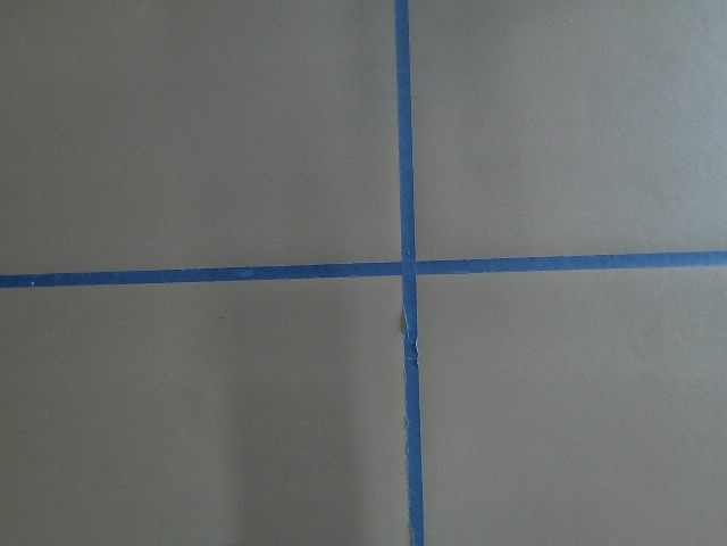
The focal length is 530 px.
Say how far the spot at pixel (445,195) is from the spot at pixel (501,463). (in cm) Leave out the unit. 19.3
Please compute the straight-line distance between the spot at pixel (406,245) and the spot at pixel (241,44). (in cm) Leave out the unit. 19.7
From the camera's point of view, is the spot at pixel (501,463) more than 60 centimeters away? No.
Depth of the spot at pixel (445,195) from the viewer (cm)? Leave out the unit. 38.1
